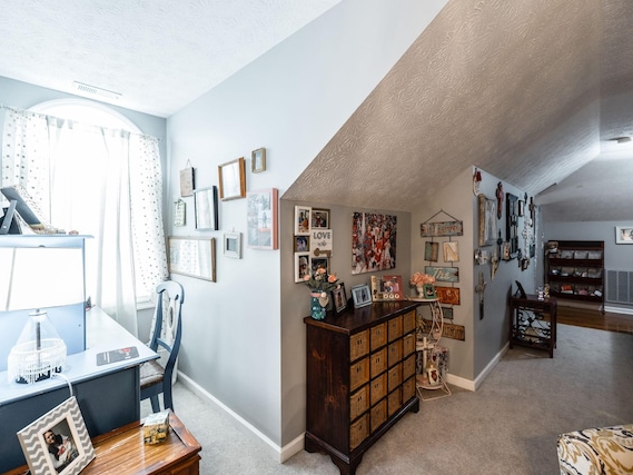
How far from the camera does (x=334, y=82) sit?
1626 mm

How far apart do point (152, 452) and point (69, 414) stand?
35 cm

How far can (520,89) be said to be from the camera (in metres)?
2.01

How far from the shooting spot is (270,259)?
6.54 feet

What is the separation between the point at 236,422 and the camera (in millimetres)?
2286

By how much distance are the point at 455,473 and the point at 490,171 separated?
2667mm

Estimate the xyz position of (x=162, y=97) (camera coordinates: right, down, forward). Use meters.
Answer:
(-1.34, -1.22, 2.68)

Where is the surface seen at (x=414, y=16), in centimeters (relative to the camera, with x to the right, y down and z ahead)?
(42, -96, 131)

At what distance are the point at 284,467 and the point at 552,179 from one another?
5437 mm

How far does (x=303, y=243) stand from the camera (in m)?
2.03

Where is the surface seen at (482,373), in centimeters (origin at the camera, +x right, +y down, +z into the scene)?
(163, 133, 295)

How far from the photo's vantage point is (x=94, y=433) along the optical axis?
55.9 inches

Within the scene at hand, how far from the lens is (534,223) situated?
541 cm

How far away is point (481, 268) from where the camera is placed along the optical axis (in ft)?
9.62

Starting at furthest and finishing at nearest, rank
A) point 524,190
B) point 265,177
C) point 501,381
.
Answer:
1. point 524,190
2. point 501,381
3. point 265,177

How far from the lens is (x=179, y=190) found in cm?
297

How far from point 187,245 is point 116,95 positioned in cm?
140

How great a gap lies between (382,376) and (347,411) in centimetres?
39

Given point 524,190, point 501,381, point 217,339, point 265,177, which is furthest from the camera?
point 524,190

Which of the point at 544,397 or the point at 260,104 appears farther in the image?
the point at 544,397

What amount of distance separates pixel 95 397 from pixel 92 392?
3 centimetres

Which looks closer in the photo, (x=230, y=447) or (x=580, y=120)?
(x=230, y=447)

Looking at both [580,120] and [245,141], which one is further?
[580,120]
